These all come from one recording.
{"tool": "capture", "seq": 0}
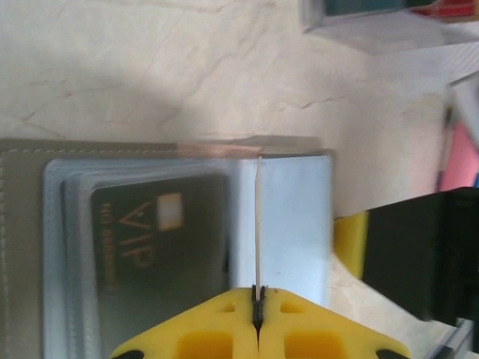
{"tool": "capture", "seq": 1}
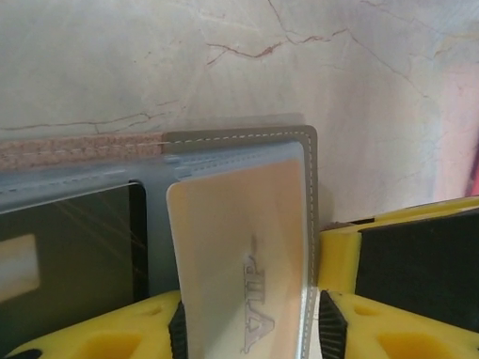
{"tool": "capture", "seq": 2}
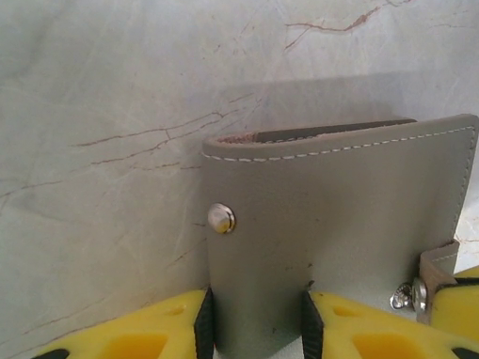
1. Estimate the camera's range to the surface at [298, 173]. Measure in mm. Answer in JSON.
{"answer_mm": 79}
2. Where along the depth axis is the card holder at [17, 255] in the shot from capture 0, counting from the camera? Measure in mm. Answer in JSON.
{"answer_mm": 103}
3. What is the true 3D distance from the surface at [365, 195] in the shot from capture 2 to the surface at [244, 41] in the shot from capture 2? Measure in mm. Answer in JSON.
{"answer_mm": 46}
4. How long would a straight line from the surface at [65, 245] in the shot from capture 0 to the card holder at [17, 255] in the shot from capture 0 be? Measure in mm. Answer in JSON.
{"answer_mm": 13}
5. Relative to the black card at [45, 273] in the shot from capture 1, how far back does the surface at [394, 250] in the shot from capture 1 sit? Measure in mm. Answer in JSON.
{"answer_mm": 27}
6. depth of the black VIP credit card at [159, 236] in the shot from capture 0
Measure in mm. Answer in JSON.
{"answer_mm": 125}
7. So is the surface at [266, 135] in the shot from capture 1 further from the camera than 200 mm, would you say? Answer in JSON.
{"answer": false}
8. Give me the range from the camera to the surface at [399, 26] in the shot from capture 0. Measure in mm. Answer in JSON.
{"answer_mm": 199}
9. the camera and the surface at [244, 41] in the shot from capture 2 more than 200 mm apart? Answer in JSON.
{"answer": false}
